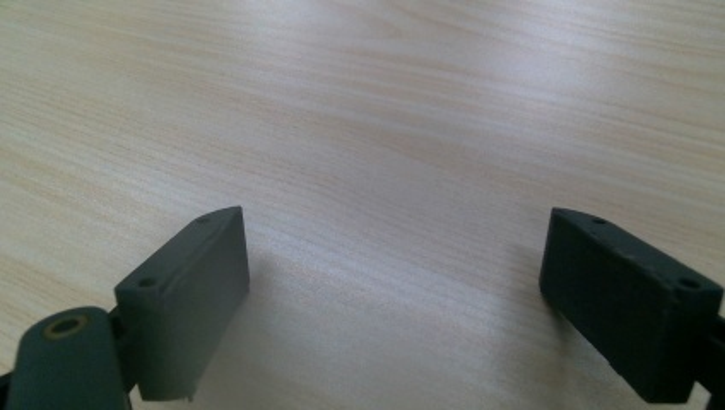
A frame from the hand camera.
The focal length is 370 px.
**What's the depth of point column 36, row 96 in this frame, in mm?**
That's 136 mm.

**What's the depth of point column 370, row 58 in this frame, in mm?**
That's 144 mm.

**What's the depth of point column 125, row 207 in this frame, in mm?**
That's 113 mm.

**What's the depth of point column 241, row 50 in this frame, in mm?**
That's 147 mm.

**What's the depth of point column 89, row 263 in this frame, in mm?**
That's 105 mm.

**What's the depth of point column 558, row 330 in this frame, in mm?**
That's 95 mm.

